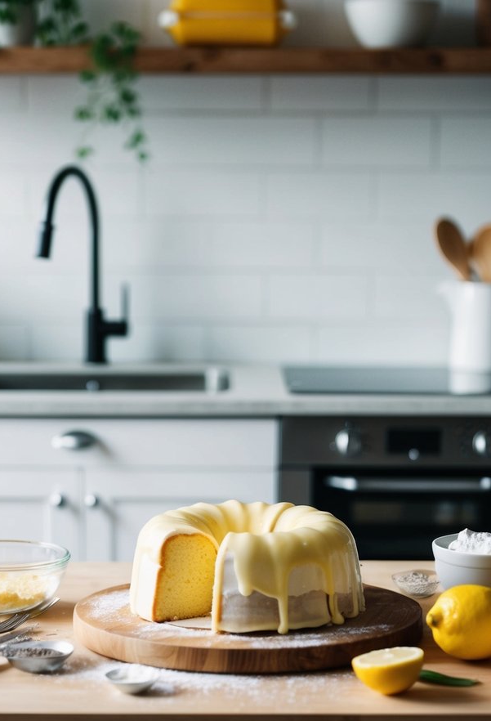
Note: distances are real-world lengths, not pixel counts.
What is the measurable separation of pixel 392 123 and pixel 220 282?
0.66m

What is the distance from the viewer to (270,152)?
129 inches

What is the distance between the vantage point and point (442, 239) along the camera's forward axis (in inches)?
121

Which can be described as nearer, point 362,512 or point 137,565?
point 137,565

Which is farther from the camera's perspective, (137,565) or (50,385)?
(50,385)

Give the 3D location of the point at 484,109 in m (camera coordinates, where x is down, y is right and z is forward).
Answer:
(-0.70, 0.67, 3.28)

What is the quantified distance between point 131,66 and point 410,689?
2151 mm

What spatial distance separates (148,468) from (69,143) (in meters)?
1.08

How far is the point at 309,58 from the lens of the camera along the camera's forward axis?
2971 millimetres

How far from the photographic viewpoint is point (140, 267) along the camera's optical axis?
3.32m

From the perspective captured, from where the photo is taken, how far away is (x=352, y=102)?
129 inches

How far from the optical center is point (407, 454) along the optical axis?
106 inches

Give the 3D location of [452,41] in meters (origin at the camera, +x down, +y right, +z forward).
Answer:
(-0.89, 0.58, 3.26)

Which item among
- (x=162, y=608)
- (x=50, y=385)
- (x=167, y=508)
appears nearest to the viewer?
(x=162, y=608)

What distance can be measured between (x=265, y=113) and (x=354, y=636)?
2.25m

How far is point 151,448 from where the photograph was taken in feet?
8.85

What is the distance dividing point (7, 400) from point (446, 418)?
3.35 feet

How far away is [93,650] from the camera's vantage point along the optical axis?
128 cm

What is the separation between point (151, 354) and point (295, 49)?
0.94 metres

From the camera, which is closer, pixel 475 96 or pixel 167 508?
pixel 167 508

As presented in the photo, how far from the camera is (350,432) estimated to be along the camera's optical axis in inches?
105

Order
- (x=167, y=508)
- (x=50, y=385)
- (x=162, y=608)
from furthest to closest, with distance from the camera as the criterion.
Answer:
(x=50, y=385) → (x=167, y=508) → (x=162, y=608)

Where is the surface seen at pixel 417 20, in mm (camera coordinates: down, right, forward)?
(-879, 445, 3016)
